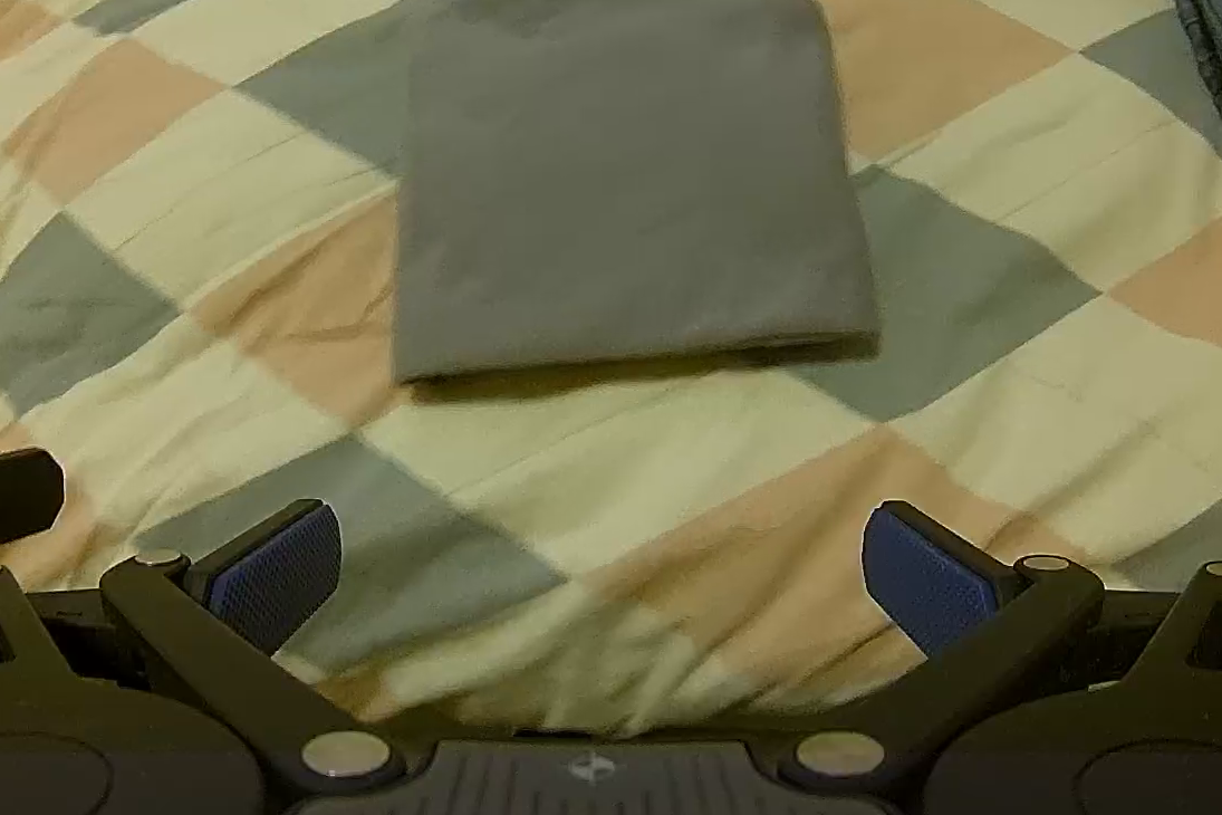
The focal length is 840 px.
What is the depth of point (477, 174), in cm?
39.4
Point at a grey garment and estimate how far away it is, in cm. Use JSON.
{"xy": [626, 185], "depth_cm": 37.3}
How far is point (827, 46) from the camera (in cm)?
36.8
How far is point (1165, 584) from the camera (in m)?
0.298
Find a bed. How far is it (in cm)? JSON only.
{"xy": [993, 435], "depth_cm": 33.3}
